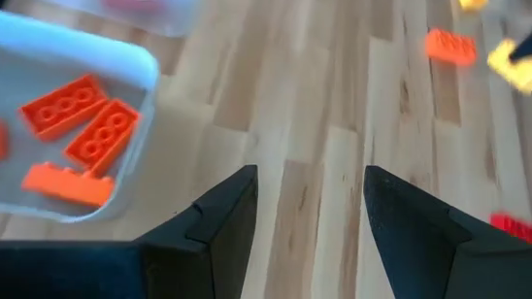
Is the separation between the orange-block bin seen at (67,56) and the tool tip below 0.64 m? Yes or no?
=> yes
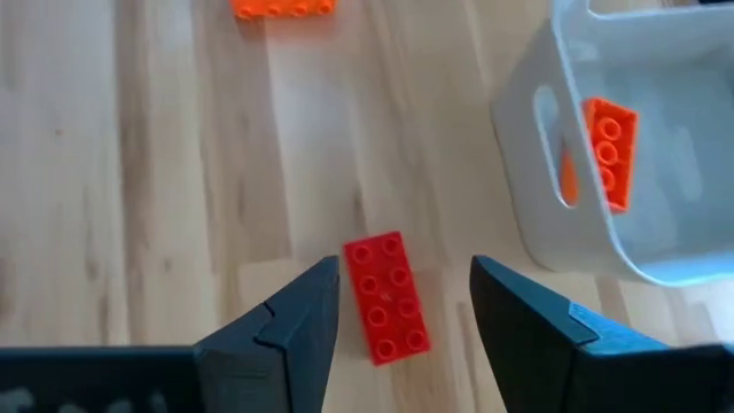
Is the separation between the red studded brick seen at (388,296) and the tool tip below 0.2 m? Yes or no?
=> yes
